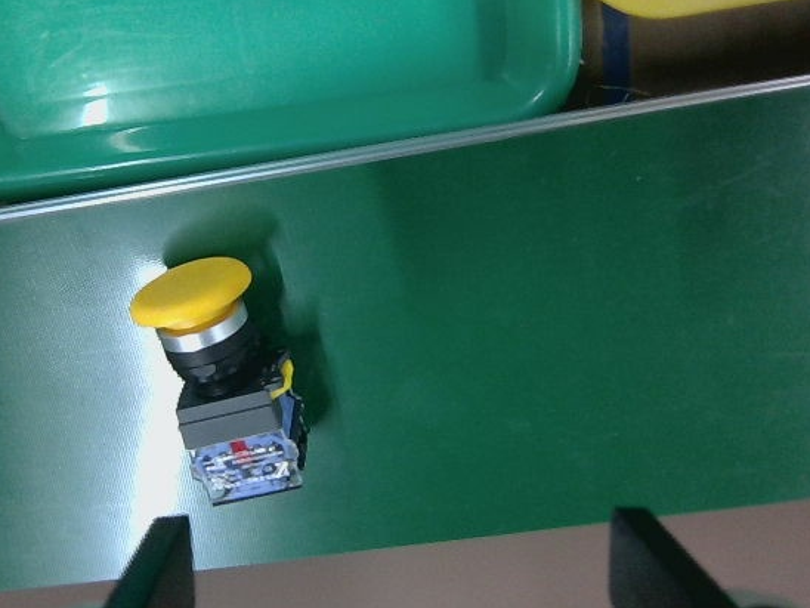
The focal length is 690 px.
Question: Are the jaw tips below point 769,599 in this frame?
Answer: no

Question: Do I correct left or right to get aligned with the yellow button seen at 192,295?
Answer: left

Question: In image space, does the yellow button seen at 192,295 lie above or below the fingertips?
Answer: above

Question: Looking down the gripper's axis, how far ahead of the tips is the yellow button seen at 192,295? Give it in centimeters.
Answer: 4.9

